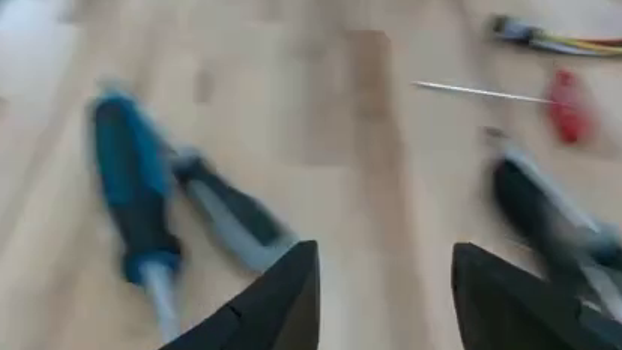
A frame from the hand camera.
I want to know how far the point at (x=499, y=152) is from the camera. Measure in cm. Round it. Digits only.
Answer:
32
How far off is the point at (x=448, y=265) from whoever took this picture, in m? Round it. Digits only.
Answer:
0.26
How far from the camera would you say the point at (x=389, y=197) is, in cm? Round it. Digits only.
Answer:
29
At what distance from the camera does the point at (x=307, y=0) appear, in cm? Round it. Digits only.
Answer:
43
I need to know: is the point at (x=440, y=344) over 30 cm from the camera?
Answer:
No.
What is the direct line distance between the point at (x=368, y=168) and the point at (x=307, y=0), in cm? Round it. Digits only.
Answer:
20
